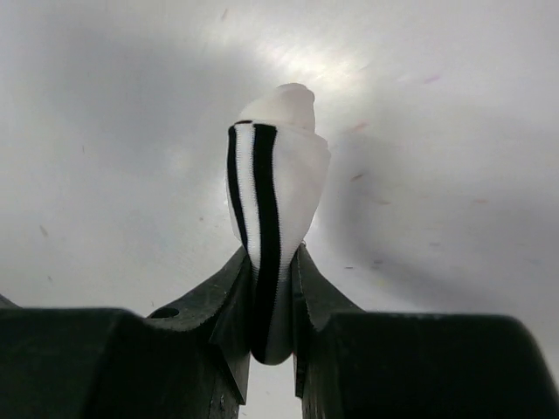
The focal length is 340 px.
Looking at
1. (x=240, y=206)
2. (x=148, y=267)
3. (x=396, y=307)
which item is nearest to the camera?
(x=240, y=206)

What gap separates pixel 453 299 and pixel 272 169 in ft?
0.458

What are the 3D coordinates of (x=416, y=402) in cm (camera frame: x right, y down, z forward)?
(1.1, 1.7, 2.9)

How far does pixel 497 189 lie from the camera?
6.84 inches

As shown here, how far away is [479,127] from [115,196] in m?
0.238

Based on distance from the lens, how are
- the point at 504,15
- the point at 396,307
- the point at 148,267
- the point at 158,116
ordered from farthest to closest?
the point at 148,267 > the point at 158,116 > the point at 396,307 > the point at 504,15

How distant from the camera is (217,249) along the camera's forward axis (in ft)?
0.758

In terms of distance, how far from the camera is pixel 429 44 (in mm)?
172

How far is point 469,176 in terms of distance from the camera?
17.7 centimetres

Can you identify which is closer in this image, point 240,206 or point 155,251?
point 240,206

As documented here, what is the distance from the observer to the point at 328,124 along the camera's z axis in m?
0.195

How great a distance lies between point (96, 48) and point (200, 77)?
0.084 meters

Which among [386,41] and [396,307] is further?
[396,307]

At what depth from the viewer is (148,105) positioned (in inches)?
9.00

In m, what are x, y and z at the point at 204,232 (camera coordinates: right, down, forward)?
(-0.055, 0.017, 0.232)

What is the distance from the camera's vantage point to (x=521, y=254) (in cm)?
17.5

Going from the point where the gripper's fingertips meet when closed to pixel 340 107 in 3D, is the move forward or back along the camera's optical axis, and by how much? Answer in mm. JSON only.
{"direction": "forward", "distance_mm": 42}

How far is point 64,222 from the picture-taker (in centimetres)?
27.2

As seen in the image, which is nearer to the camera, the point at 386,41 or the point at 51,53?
the point at 386,41

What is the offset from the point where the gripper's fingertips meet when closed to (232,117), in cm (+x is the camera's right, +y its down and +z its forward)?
(-2.8, -7.4, 6.2)

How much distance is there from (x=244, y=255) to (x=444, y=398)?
0.323 feet

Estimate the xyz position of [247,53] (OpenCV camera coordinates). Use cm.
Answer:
(-2.3, -9.1, 20.2)

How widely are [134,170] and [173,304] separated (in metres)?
0.184

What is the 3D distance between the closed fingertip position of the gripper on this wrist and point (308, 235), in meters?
0.063

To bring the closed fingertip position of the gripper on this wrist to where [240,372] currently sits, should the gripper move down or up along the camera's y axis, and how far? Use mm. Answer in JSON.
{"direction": "down", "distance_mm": 24}

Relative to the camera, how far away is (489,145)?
17.2 cm

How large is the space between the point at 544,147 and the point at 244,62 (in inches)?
6.51
